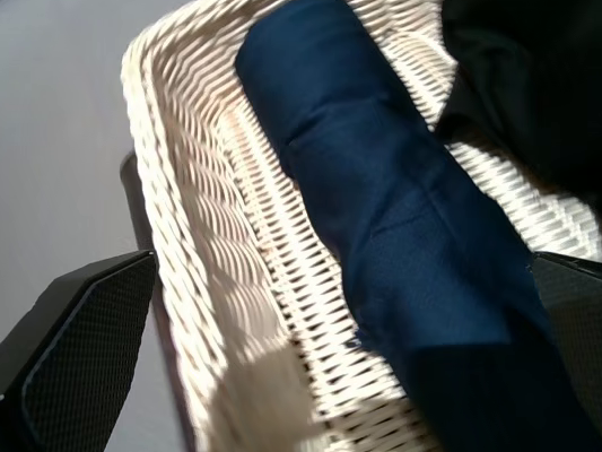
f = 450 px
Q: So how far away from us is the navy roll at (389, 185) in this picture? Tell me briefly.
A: That's 0.164 meters.
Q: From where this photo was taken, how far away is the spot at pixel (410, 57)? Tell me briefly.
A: The depth is 0.275 meters.
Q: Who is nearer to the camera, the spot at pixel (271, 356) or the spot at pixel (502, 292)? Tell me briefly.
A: I'd say the spot at pixel (502, 292).
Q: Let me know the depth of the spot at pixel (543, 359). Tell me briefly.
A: Around 0.131 meters.
